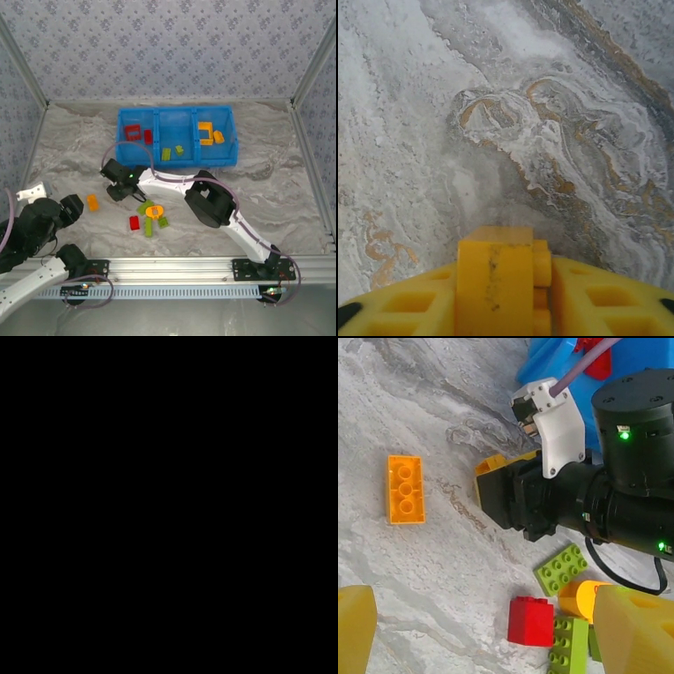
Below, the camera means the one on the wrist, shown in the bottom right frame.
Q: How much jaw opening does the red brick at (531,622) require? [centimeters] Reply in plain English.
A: The physical width of the red brick at (531,622) comes out to 4.2 cm.
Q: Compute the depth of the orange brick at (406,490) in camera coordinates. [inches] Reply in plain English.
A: The camera is separated from the orange brick at (406,490) by 12.5 in.
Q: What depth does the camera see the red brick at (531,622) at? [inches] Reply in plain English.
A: In camera coordinates, the red brick at (531,622) has a depth of 12.6 in.
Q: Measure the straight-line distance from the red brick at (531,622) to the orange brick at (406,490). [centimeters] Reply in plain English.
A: The estimated distance from the orange brick at (406,490) to the red brick at (531,622) is 16.9 cm.
